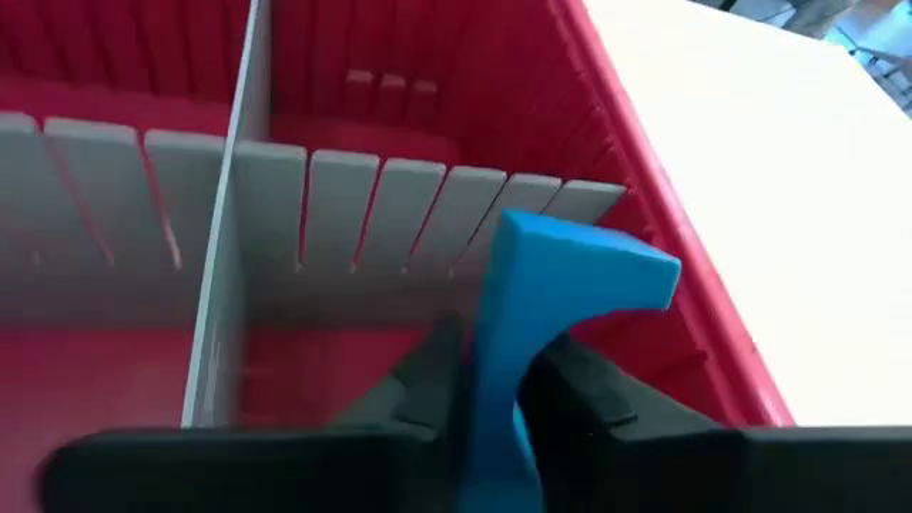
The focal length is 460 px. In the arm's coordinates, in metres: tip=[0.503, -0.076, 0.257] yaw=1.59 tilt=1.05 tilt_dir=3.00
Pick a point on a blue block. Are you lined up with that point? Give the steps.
Blue block: pixel (549, 305)
Going straight down, the gripper lands at: (499, 336)
Error right in the picture ≈ -0.001 m
Error up in the picture ≈ -0.009 m, ignoring height (the point only appears above the landing spot because of the viewpoint)
Picture right, in the arm's axes = (cos(yaw), sin(yaw)) = (cos(1.59), sin(1.59)) = (-0.019, 1.000)
Picture up, in the arm's axes = (-sin(yaw), cos(yaw)) = (-1.000, -0.019)
Move = error right · picture right + error up · picture up = -0.001 · (-0.019, 1.000) + (-0.009) · (-1.000, -0.019) = (0.009, -0.001) m
Target = tip + move = (0.503, -0.076) + (0.009, -0.001) = (0.512, -0.077) m
Distance to move = √(0.009² + (-0.001)²) = 0.009 m
Lined up (within 0.02 m)? 0.009 < 0.02, so yes
